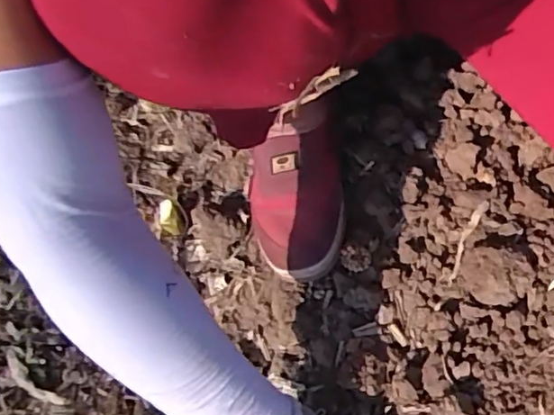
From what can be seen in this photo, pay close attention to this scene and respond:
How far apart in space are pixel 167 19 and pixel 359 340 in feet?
1.215

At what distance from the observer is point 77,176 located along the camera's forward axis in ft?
1.017

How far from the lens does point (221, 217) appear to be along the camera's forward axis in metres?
0.627

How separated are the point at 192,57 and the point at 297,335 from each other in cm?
34.6

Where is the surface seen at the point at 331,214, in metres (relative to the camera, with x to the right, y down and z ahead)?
(0.054, 0.007, 0.560)

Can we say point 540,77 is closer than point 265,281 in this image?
Yes

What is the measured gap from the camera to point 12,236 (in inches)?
12.73

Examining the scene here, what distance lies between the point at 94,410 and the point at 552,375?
0.423 meters

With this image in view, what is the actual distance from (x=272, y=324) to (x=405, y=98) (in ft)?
0.943

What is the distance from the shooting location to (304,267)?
0.542m

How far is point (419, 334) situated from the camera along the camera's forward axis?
0.517 meters

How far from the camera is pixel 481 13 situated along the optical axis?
0.518 metres

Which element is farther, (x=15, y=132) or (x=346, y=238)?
(x=346, y=238)

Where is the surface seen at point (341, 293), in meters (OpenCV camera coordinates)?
(0.063, 0.081, 0.548)

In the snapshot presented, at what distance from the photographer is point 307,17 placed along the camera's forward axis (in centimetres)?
25.8

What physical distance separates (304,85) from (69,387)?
1.397ft

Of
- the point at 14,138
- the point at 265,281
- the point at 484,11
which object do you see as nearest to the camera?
the point at 14,138

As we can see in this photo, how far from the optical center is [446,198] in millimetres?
566

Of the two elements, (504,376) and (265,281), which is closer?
(504,376)

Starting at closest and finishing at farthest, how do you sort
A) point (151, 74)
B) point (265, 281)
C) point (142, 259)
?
point (151, 74)
point (142, 259)
point (265, 281)

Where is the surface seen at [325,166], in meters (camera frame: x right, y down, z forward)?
(0.050, -0.041, 0.575)

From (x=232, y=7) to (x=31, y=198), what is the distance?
0.144m

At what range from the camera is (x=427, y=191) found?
1.874 feet
